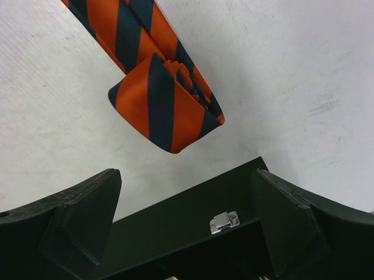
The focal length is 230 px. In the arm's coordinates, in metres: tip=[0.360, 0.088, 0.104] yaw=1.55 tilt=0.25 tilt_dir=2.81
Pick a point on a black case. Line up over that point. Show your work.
Black case: at (175, 216)
Spot straight below the gripper: (178, 133)
Gap right in the picture ~ -0.003 m
Gap up in the picture ~ -0.137 m
Picture right, in the arm's axes = (cos(yaw), sin(yaw)) = (cos(1.55), sin(1.55)) = (0.021, 1.000)
Picture up, in the arm's axes = (-sin(yaw), cos(yaw)) = (-1.000, 0.021)
Move = gap right * picture right + gap up * picture up = -0.003 * (0.021, 1.000) + (-0.137) * (-1.000, 0.021) = (0.137, -0.006) m
New position = tip + move = (0.360, 0.088) + (0.137, -0.006) = (0.497, 0.082) m
Distance to move = sqrt(0.137**2 + (-0.006)**2) = 0.137 m
Lined up to begin with (within 0.02 m)? 0.137 >= 0.02, so no
